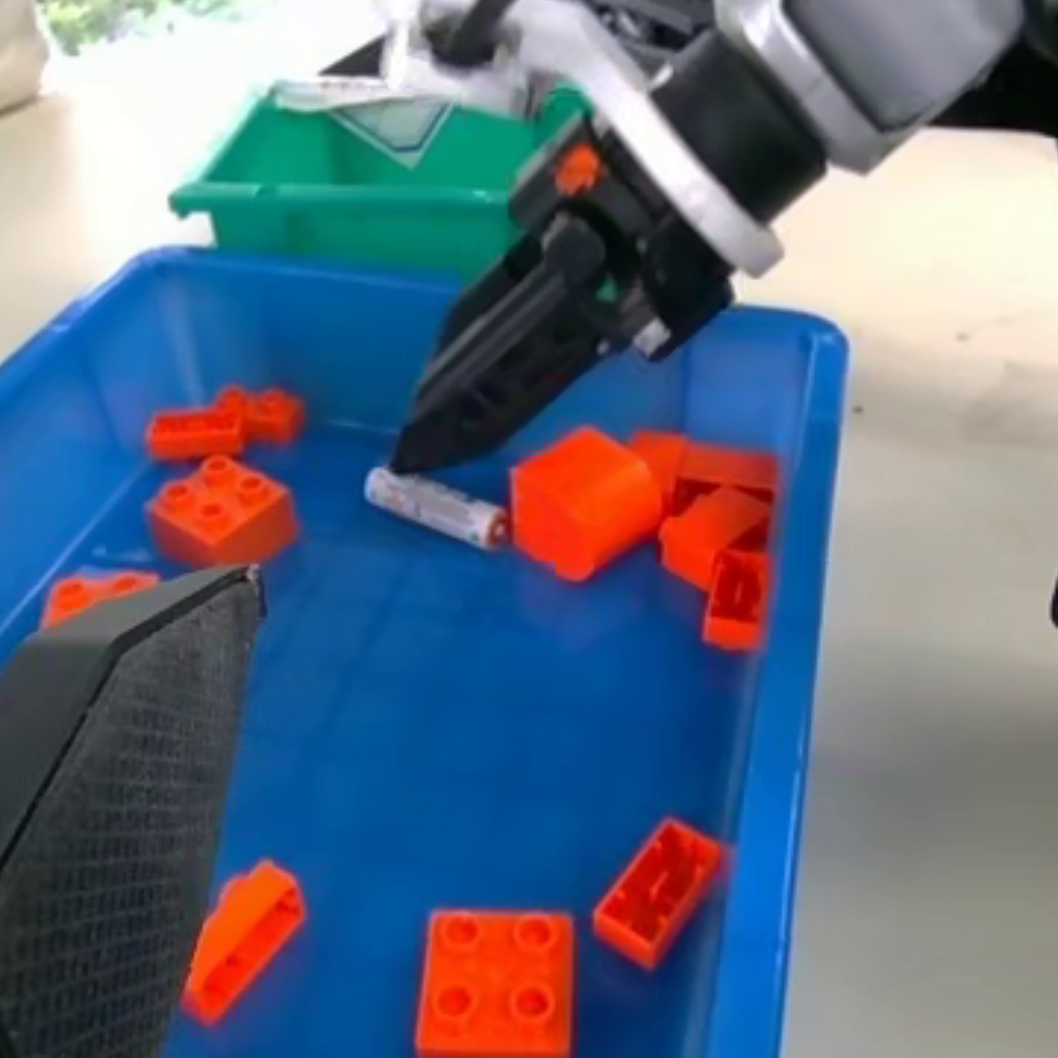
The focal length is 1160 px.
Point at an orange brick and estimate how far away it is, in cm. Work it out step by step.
Location: (501, 968)
Edges: (420, 989), (570, 994)
Span in pixels = sqrt((570 - 420)**2 + (994 - 989)**2) = 150 px
True span ~ 2.9 cm
Distance = focal length * true span / span in pixels = 1160 * 2.9 / 150 = 22.4 cm
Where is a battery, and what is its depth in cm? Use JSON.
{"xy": [409, 498], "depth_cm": 33.9}
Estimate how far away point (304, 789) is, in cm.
27.0
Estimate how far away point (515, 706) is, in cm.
29.0
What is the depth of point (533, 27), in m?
0.243
